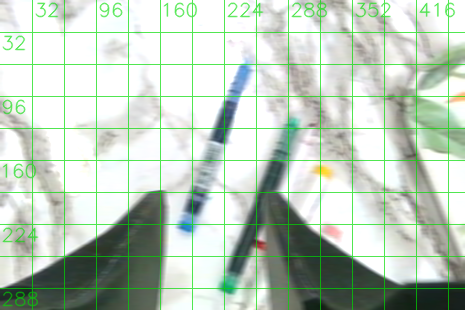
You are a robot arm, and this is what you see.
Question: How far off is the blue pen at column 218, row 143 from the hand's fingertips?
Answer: The separation between the fingertips and the blue pen at column 218, row 143 measures 5.8 in.

